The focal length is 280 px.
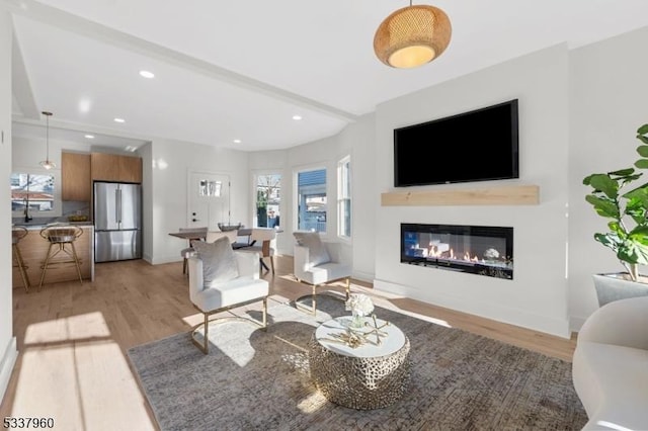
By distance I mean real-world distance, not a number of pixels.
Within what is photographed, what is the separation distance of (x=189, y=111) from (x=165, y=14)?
2289mm

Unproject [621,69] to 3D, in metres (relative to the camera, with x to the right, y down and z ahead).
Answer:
(2.67, -1.31, 2.54)

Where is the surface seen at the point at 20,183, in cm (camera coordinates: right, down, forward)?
(-614, -65, 571)

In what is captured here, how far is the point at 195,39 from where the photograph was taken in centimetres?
261

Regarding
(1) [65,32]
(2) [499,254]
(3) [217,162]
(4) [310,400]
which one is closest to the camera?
(4) [310,400]

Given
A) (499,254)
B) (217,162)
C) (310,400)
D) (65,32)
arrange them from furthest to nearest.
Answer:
(217,162) → (499,254) → (65,32) → (310,400)

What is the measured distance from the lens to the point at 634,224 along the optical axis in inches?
102

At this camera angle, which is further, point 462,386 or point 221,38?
point 221,38

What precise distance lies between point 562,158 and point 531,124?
439 mm

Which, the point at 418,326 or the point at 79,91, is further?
the point at 79,91

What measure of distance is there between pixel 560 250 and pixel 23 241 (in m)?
6.87

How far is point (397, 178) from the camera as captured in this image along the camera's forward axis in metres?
3.90

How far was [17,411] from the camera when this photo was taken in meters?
1.68

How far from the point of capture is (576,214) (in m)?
2.73

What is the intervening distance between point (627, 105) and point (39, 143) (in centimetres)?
927

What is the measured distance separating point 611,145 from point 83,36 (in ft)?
15.6

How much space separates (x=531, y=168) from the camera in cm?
283

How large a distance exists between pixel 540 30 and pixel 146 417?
4.12 metres

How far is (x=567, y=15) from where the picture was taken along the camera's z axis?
228 cm

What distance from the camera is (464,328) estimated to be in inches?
112

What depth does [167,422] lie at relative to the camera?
1.58 meters

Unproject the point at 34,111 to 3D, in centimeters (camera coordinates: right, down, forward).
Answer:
(-429, -154, 419)
